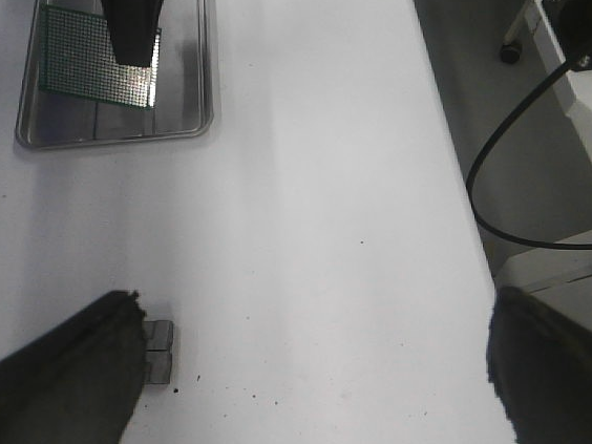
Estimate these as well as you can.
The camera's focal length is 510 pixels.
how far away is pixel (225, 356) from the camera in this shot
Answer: ~32.7 cm
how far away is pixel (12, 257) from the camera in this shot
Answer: ~35.8 cm
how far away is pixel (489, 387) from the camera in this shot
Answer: ~31.5 cm
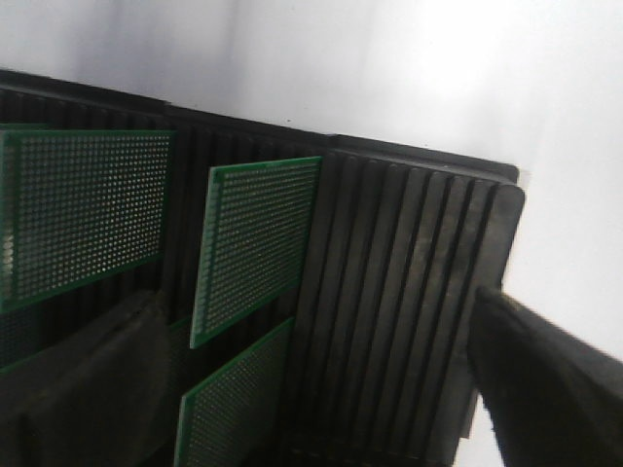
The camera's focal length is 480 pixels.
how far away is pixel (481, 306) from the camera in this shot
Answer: ~10.4 cm
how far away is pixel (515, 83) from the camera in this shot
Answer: ~23.3 cm
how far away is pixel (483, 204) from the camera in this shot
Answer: ~20.7 cm
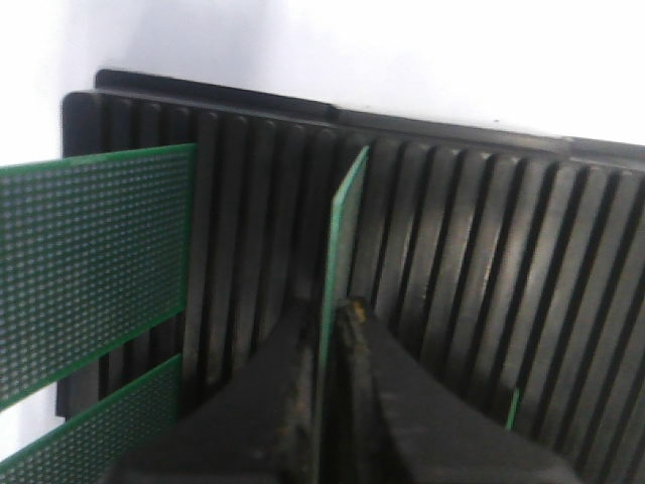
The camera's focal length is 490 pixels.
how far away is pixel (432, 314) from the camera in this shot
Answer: ~16.9 cm
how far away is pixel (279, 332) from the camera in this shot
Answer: ~9.7 cm
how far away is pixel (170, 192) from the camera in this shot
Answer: ~15.6 cm
